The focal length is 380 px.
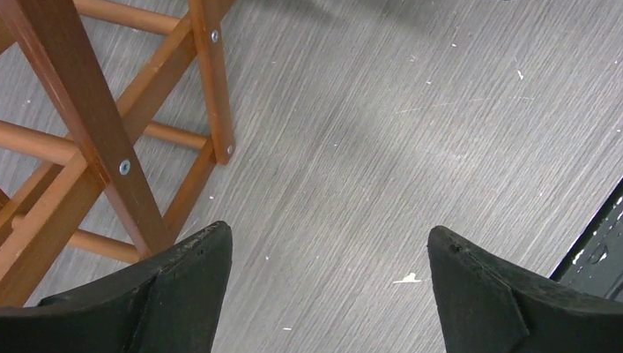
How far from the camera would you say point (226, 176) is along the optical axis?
0.34 meters

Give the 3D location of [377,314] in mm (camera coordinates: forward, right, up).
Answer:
(334, 59, -123)

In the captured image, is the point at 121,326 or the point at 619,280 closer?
the point at 121,326

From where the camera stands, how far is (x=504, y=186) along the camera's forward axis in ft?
1.00

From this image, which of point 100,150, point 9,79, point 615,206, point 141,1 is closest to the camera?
point 100,150

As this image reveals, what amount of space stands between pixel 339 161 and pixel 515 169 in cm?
14.4

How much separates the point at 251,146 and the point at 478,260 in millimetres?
257

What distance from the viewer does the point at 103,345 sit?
2.78 inches

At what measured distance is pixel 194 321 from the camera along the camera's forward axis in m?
0.11

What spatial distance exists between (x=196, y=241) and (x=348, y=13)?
24.7 cm

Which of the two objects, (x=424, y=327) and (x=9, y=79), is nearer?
(x=424, y=327)

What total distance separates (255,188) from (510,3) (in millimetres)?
254

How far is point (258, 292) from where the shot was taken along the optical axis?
34.9cm

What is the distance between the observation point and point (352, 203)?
1.066ft

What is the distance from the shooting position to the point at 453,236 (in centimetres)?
12.3

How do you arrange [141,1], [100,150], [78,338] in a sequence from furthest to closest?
[141,1] > [100,150] > [78,338]

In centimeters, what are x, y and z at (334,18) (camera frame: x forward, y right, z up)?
(30.8, 1.9, 12.7)

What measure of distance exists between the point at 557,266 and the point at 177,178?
1.104ft

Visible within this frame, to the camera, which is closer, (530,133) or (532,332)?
(532,332)

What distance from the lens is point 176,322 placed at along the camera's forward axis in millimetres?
101

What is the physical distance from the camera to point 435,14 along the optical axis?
0.970ft

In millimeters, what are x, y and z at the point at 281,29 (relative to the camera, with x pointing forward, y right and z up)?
(315, -24, 120)

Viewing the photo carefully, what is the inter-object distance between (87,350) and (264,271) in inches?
11.19
